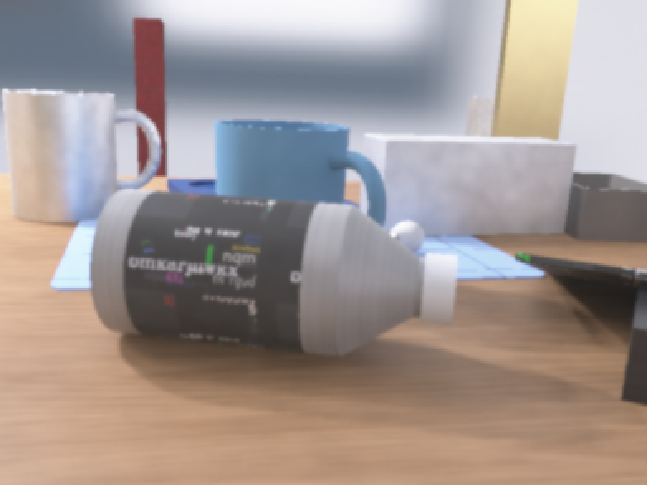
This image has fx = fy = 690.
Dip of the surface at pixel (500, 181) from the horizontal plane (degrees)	90
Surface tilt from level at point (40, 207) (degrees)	90
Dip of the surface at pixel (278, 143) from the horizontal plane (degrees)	89
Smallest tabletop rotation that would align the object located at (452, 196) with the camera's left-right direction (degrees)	15
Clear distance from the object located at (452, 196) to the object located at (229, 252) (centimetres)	20.9
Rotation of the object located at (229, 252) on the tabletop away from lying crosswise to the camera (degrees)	10
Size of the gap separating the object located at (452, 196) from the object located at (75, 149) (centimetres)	17.3
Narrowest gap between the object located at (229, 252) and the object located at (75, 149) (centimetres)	22.8
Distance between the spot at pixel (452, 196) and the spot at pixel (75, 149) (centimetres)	29.8
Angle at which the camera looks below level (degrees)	13
